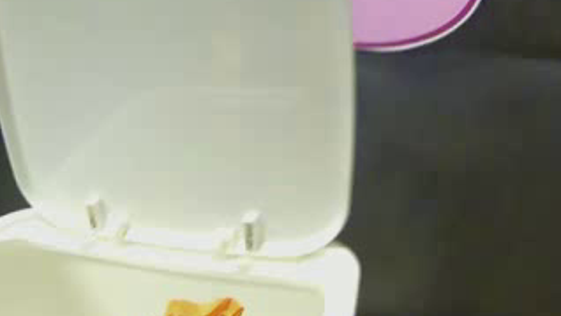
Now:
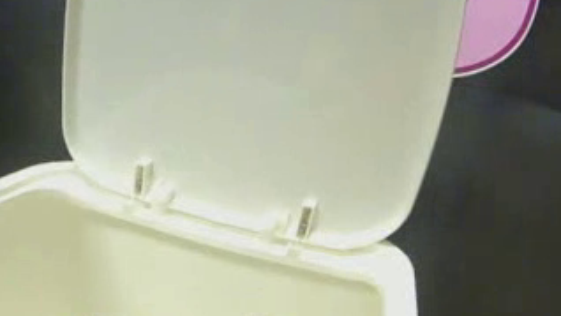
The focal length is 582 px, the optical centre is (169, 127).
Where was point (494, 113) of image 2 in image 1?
[471, 73]
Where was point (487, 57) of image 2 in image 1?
[451, 17]
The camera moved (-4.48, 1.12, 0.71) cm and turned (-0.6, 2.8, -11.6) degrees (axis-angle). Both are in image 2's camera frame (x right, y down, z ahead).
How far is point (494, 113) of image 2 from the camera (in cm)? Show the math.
In image 1: (471, 73)
Lens distortion: too large to triangulate
Depth ≈ 49.4 cm
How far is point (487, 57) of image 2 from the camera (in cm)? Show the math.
In image 1: (451, 17)
Lens distortion: too large to triangulate
Depth ≈ 49.4 cm
